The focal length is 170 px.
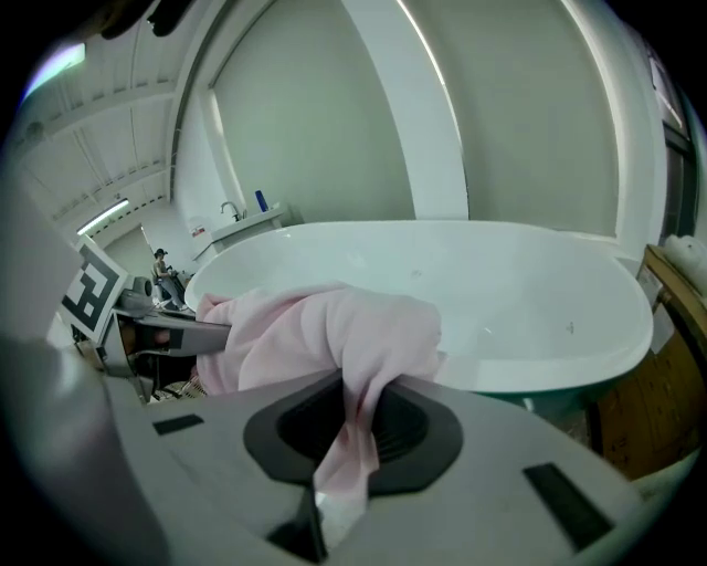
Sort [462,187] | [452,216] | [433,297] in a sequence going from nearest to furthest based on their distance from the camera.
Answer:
[462,187] < [452,216] < [433,297]

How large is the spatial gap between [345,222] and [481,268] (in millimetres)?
604

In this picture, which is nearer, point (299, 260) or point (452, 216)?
point (452, 216)

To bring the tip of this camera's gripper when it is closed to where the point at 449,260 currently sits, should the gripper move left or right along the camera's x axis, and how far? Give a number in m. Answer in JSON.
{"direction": "right", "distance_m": 0.353}

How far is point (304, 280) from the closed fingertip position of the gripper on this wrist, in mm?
820

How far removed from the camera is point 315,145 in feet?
2.558

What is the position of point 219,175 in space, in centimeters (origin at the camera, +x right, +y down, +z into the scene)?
(-130.5, -107.6, 112.4)

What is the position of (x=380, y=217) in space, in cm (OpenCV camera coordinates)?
(12.8, -39.2, 86.5)

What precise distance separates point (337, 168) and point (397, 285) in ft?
2.380

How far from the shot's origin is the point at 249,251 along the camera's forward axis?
0.706m

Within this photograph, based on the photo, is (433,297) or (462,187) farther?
(433,297)

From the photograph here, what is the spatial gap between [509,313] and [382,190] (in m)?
0.789

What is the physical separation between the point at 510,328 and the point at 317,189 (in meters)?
1.226

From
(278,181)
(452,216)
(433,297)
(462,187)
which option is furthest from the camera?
(278,181)

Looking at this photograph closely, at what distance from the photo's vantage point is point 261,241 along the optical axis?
763 mm

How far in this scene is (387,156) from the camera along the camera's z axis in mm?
666

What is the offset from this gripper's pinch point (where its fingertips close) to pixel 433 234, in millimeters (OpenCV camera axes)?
(291, -254, 467)

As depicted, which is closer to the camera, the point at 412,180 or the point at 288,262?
the point at 412,180

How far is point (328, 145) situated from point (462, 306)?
3.437 ft

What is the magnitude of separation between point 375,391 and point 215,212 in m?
2.367

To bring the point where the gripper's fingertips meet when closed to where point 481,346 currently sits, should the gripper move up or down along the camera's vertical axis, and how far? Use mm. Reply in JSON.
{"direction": "down", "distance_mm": 167}

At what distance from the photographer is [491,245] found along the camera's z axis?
475 mm

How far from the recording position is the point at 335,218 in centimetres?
101.0

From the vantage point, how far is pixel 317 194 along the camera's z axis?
96.6 centimetres

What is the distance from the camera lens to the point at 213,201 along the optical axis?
1.392m

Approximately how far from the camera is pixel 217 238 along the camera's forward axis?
0.676m

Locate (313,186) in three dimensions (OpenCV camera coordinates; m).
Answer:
(-0.281, -0.654, 0.947)
